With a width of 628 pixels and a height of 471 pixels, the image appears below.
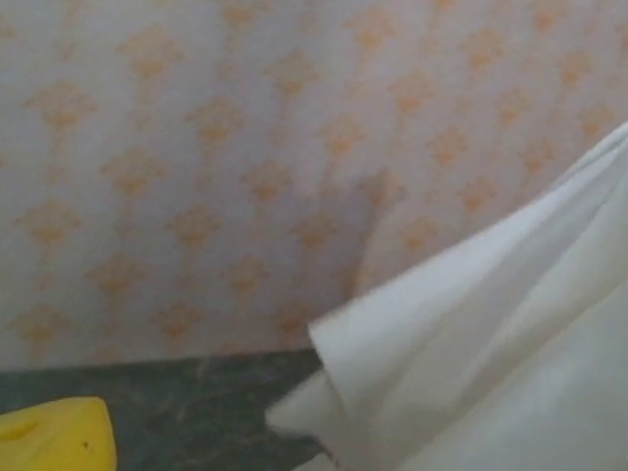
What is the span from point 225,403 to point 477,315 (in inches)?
25.04

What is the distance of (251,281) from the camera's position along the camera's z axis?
31.58 inches

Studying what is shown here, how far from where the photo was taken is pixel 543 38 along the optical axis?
0.75 meters

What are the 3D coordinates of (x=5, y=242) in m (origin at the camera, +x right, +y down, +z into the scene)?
(-0.298, 0.005, 0.675)

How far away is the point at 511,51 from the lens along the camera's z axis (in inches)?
29.45

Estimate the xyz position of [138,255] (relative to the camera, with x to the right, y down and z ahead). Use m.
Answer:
(-0.185, 0.021, 0.732)

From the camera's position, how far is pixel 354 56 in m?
0.69

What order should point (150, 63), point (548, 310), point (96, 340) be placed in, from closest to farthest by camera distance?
point (548, 310)
point (150, 63)
point (96, 340)

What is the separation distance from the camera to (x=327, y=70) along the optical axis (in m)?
0.69

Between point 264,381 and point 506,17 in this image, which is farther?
point 264,381

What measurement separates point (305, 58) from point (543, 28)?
292mm

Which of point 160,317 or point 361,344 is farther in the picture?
point 160,317

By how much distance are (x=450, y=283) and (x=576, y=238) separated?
3.1 centimetres

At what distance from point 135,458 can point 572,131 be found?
0.64 metres

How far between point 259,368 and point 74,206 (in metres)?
0.29

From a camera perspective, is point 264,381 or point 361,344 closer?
point 361,344

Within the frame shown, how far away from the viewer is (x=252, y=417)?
0.74m

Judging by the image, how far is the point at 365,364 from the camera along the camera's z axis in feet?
0.52

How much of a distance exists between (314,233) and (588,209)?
0.65 m

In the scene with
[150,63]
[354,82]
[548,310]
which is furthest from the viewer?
[354,82]

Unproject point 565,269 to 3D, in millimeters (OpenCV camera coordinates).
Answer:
(57, 8, 149)

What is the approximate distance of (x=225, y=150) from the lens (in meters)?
0.70

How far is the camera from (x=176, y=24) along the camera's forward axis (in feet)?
2.01
